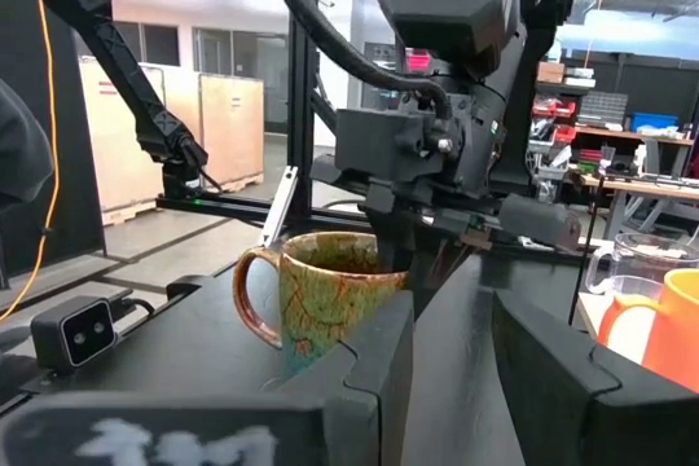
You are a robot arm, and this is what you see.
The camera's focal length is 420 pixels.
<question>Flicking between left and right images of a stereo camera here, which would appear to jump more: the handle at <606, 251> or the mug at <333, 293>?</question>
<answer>the mug</answer>
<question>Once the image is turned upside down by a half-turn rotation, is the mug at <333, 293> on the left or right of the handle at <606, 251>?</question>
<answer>right</answer>
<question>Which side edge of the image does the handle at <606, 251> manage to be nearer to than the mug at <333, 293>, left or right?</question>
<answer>right</answer>
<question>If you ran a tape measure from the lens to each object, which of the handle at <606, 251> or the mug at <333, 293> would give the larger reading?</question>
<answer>the handle</answer>
